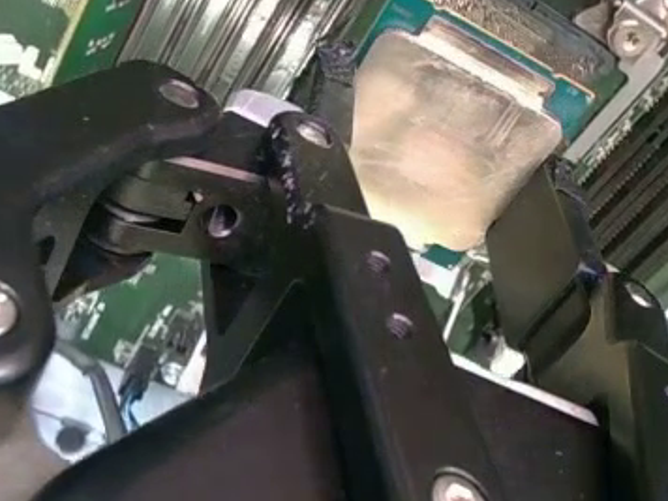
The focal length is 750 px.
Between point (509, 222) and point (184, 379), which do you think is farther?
point (184, 379)

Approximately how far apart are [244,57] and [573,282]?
98mm

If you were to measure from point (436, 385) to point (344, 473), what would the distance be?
13 millimetres

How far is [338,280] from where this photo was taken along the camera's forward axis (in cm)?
8.1

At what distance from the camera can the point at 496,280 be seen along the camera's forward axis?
14.6 centimetres

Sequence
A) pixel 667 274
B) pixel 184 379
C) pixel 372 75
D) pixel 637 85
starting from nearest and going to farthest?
pixel 372 75 → pixel 637 85 → pixel 667 274 → pixel 184 379

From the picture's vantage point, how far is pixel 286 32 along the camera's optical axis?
17.4cm

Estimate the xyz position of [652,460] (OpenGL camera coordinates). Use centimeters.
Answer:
(3.4, -2.3, -8.0)

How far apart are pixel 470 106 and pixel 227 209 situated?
0.182ft

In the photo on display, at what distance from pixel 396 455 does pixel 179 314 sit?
18.0 centimetres

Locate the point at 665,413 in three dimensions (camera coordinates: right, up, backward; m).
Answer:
(0.040, -0.020, -0.089)

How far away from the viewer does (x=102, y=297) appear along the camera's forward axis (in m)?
0.235

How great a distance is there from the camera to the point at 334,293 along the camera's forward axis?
0.262 feet

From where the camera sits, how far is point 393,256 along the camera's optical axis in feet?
0.293

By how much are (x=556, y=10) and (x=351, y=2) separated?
0.158 feet

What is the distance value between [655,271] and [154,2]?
157mm

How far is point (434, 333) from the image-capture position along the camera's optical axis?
81mm

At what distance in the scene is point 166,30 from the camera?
0.573 feet

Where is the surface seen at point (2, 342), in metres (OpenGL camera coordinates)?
(-0.026, -0.007, -0.062)

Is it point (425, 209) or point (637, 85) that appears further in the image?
point (637, 85)

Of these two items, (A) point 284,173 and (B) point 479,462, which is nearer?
(B) point 479,462

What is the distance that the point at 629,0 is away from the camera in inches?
6.38

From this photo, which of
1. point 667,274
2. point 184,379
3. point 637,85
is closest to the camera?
point 637,85
